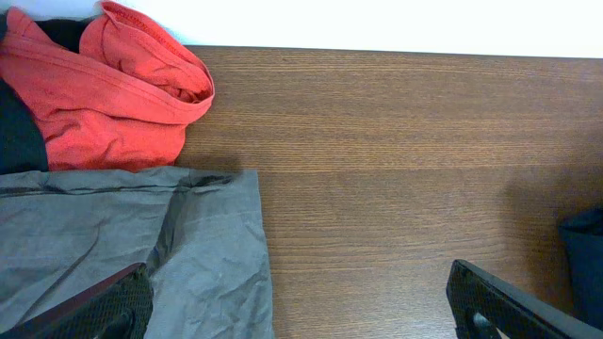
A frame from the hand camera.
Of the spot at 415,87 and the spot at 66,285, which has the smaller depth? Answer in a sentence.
Of the spot at 415,87 and the spot at 66,285, the one in front from the camera's view is the spot at 66,285.
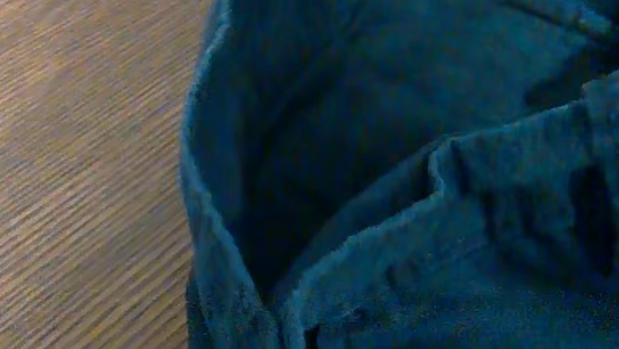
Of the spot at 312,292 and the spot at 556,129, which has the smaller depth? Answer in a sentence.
Of the spot at 312,292 and the spot at 556,129, the one in front from the camera's view is the spot at 312,292.
